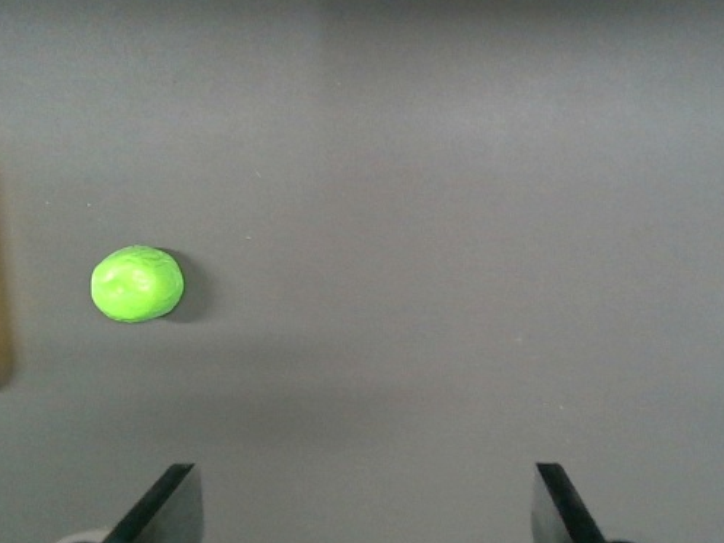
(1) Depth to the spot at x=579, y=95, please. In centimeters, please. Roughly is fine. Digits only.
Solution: 53
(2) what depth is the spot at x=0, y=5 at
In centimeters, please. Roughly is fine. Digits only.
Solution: 56
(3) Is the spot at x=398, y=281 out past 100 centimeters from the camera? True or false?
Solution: False.
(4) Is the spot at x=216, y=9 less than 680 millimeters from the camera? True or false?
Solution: True.
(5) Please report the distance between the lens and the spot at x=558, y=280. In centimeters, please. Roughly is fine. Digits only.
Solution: 56
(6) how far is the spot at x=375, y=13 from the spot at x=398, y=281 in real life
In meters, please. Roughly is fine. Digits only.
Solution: 0.26
